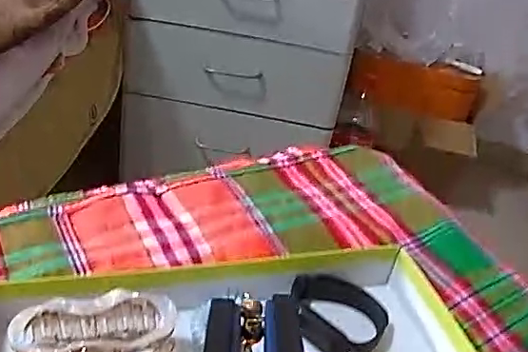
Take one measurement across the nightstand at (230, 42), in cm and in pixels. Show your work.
Actual size ≈ 38.6 cm
Opposite edges: (126, 38), (353, 47)
Size in the image = sqrt((353 - 126)^2 + (47 - 38)^2) = 227 px
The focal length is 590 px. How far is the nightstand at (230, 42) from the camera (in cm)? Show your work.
Depth = focal length * actual size / size in the image = 590 * 38.6 / 227 = 100.3 cm
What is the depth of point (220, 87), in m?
1.011
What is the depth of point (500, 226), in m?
1.324
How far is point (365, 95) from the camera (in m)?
1.206
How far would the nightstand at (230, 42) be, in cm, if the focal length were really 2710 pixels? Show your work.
Depth = focal length * actual size / size in the image = 2710 * 38.6 / 227 = 460.8 cm
